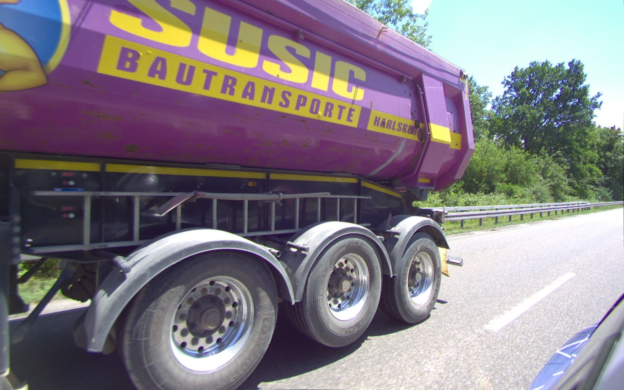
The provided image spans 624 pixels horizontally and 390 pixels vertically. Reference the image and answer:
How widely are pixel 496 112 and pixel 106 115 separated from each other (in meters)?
67.4

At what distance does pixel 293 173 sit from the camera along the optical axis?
10.2 ft

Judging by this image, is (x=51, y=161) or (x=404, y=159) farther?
(x=404, y=159)

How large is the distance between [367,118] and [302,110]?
816mm

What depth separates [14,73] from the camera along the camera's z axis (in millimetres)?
1538

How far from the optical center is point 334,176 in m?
3.43

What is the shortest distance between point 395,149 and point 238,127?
1973mm

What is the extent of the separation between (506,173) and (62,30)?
36.0 metres

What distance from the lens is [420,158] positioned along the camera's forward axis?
4.14 m

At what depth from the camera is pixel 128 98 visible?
6.12ft

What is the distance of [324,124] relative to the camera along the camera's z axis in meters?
2.85

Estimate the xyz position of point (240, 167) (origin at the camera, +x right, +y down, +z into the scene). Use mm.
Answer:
(-569, -191, 2739)

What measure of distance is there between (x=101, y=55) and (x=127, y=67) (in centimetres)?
14

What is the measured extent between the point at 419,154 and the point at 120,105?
10.8ft

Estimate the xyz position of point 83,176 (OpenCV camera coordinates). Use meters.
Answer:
(-1.32, -0.08, 1.89)

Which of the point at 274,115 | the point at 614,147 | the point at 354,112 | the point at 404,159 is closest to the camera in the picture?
the point at 274,115

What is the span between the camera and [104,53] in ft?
5.64

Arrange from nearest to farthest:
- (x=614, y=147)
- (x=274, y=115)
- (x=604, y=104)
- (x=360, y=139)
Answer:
(x=274, y=115)
(x=360, y=139)
(x=604, y=104)
(x=614, y=147)

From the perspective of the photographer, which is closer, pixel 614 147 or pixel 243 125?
pixel 243 125

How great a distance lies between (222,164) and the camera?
262cm

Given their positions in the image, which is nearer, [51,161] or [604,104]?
[51,161]

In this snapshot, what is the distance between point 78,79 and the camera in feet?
5.53

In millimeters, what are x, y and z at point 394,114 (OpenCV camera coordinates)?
(921, -790, 3433)
